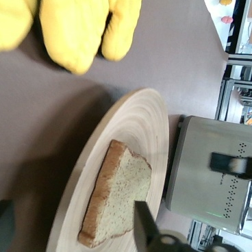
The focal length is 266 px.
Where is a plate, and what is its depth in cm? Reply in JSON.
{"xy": [143, 118], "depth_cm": 29.8}
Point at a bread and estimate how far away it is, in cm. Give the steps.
Location: (118, 193)
Edges: (103, 242), (133, 153)
Apparent size = √((133 - 103)² + (242 - 153)²) = 94 px
Actual size ≈ 8.1 cm
Depth = focal length × actual size / apparent size = 266 × 8.1 / 94 = 22.9 cm
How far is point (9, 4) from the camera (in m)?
0.154
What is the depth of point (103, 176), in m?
0.215
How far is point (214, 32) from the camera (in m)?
0.825
